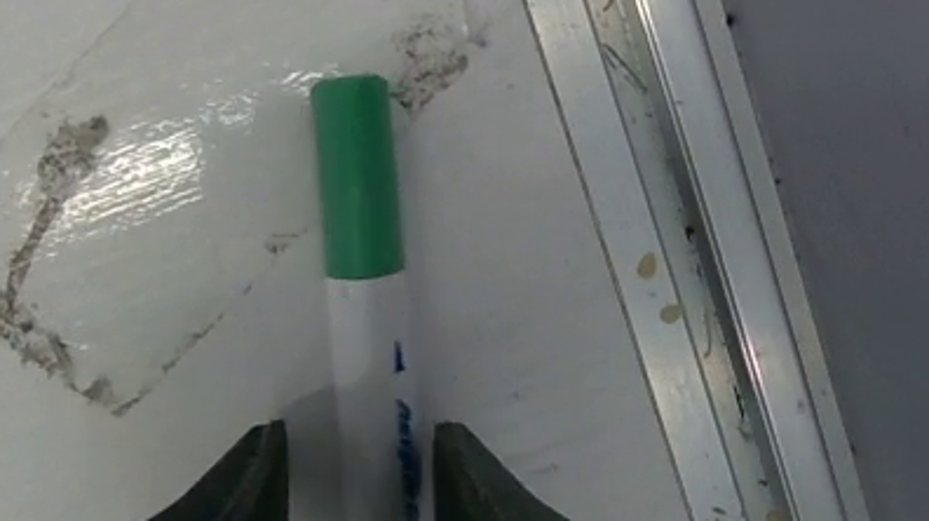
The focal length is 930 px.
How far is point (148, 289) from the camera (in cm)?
15.1
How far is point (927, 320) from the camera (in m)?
0.149
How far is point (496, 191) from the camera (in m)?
0.154
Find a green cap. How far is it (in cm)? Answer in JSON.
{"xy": [350, 106], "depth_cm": 13.7}
